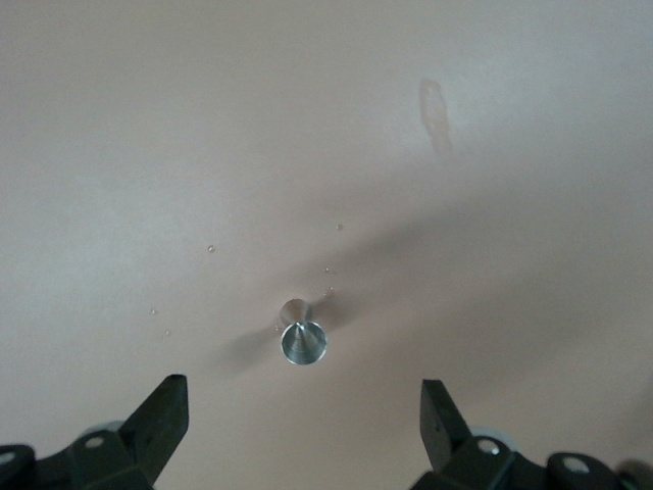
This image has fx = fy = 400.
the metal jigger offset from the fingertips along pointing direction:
25.1 centimetres.
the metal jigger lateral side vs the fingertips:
Left.
